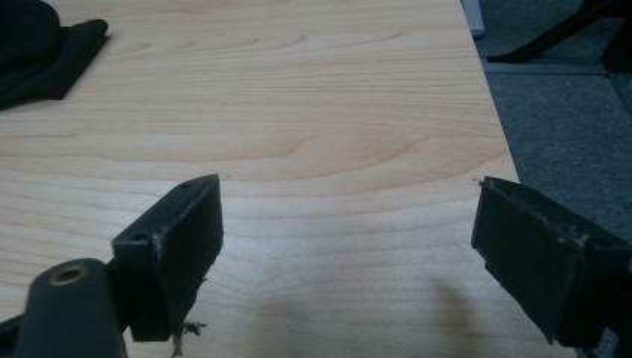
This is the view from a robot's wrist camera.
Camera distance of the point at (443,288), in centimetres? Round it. roughly 11 cm
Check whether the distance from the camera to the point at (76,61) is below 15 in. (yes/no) yes
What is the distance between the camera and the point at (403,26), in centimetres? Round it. roughly 22 cm
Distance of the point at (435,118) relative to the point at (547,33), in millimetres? roughly 1361 mm
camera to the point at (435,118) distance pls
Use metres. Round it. roughly 0.16 m
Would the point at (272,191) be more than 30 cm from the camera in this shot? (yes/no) no
